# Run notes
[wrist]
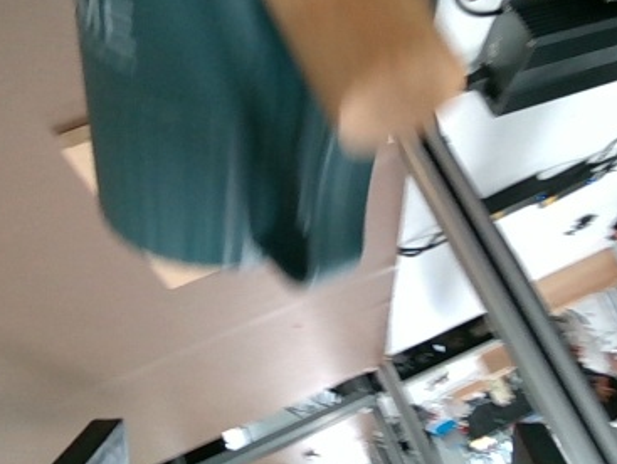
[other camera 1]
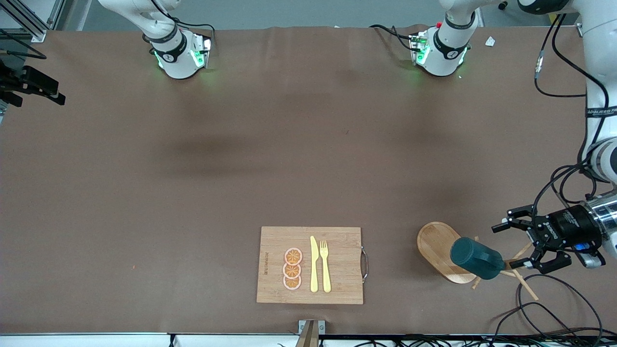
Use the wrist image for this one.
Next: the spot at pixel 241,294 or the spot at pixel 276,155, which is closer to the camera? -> the spot at pixel 276,155
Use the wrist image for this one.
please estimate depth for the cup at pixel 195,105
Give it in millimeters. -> about 161 millimetres
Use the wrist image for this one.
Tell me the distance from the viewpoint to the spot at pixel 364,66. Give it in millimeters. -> about 103 millimetres
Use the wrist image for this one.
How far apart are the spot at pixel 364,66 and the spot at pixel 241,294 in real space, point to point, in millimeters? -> about 876 millimetres
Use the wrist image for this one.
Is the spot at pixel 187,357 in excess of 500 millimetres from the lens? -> yes
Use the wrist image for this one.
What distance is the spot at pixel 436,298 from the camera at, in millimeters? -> about 1453 millimetres
